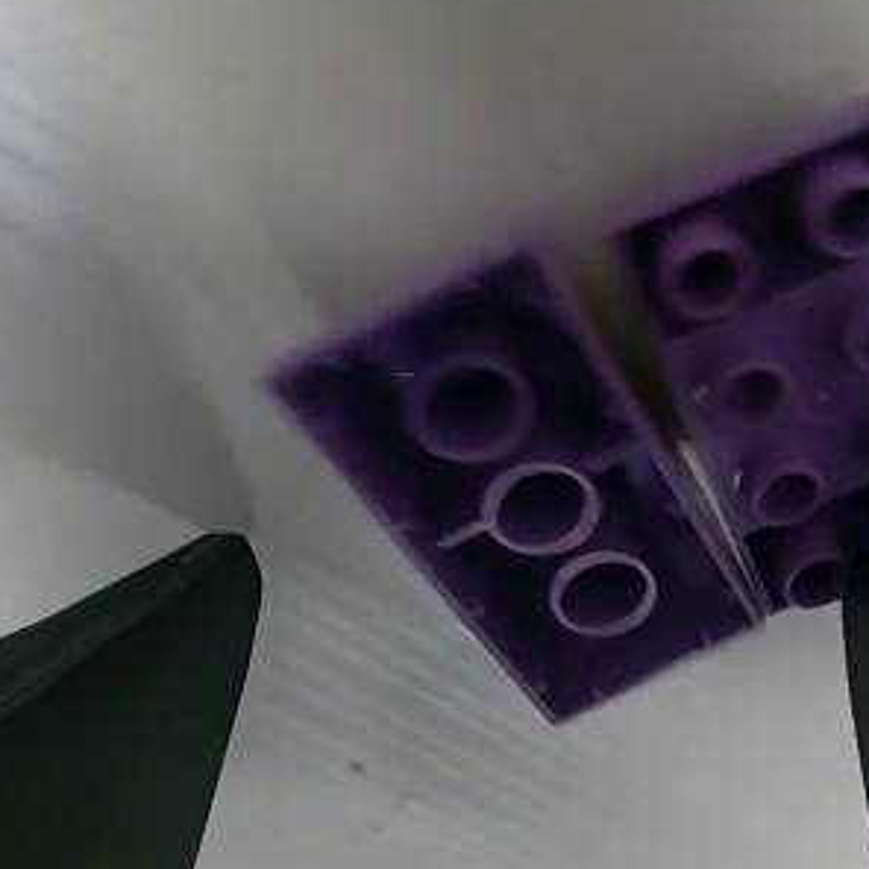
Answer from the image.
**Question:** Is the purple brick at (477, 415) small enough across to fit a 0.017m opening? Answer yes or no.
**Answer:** no

